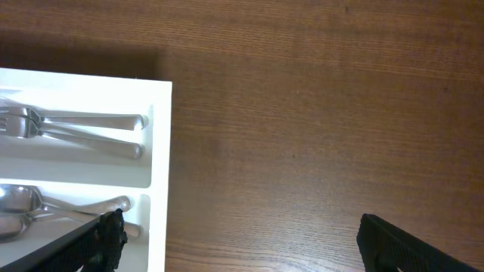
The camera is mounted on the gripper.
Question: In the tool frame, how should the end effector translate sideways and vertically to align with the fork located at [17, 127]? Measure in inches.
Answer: left: 10.8, then down: 1.8

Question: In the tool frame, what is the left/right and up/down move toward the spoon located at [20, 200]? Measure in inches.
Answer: left: 10.8, then down: 5.1

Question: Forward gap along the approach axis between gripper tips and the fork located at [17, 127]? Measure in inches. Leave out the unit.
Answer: 8.0

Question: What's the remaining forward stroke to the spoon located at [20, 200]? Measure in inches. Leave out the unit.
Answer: 6.6

